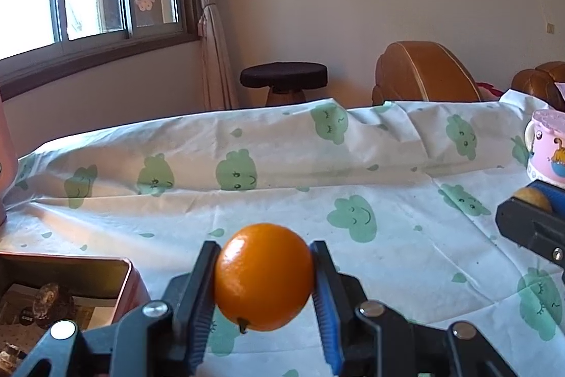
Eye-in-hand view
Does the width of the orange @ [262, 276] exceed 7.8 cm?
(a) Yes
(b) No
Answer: (b) No
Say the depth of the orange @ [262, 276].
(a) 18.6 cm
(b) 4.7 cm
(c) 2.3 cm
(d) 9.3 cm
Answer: (d) 9.3 cm
